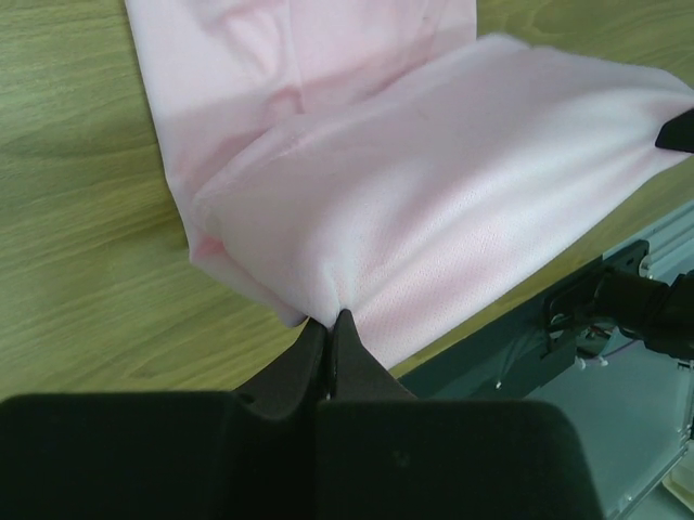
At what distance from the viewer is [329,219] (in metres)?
0.15

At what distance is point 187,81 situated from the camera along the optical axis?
22.9 cm

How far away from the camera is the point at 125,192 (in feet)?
0.74

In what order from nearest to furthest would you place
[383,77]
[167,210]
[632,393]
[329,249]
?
[329,249] < [167,210] < [383,77] < [632,393]

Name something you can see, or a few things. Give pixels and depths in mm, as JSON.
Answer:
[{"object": "pink cloth", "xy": [434, 184], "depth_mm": 174}]

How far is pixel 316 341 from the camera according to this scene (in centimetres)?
10.9

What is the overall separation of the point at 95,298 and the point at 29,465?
0.767ft

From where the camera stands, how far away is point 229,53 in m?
0.24

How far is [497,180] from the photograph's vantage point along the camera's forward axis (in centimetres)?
18.0

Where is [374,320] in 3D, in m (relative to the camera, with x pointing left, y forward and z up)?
(-0.009, 0.156, -0.020)

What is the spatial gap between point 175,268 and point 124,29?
0.414 ft

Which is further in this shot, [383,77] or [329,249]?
[383,77]

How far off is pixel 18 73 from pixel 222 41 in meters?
0.10

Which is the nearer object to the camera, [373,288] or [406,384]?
[373,288]

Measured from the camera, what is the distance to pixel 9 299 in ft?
0.69

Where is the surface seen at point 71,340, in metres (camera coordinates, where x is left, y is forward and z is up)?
(0.154, 0.232, -0.041)

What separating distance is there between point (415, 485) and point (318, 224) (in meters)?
0.13

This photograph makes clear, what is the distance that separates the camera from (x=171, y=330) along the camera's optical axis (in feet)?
0.85
